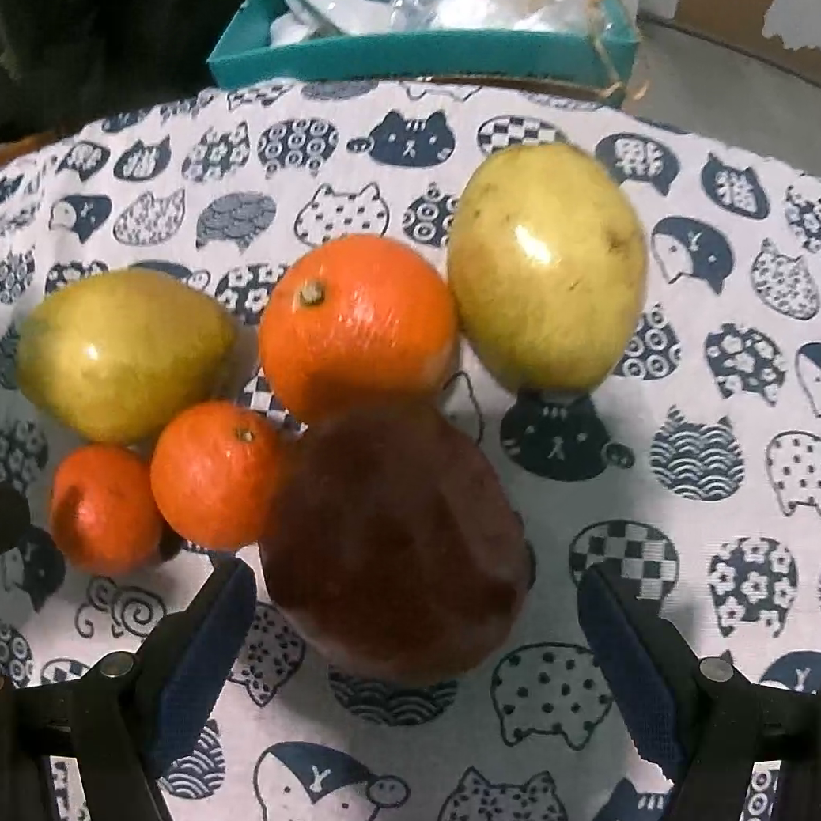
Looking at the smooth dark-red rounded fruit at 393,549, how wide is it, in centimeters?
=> 6.4 cm
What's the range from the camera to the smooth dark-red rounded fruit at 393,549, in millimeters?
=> 90 mm
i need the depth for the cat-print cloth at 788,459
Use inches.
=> 5.9 in
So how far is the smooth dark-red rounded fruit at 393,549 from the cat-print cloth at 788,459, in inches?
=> 6.4 in
